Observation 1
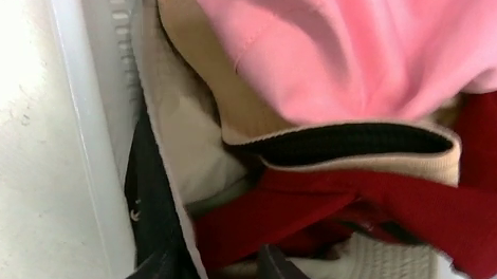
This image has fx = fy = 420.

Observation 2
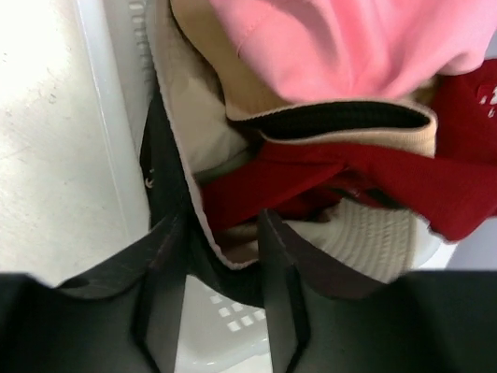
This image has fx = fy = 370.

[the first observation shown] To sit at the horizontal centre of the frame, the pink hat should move left.
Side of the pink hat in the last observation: right.
